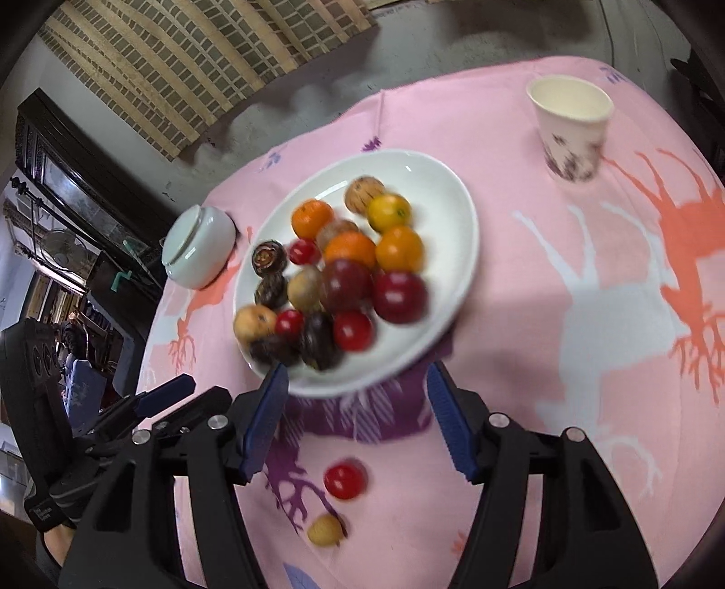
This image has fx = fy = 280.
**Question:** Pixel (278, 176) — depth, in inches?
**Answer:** 15.6 in

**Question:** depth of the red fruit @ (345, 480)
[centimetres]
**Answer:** 16.2 cm

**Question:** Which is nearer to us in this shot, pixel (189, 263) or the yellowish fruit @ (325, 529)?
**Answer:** the yellowish fruit @ (325, 529)

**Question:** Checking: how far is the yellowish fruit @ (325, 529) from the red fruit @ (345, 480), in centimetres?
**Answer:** 4.8 cm

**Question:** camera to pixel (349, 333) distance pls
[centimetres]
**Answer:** 20.0 cm

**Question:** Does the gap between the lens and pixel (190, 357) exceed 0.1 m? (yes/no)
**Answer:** yes

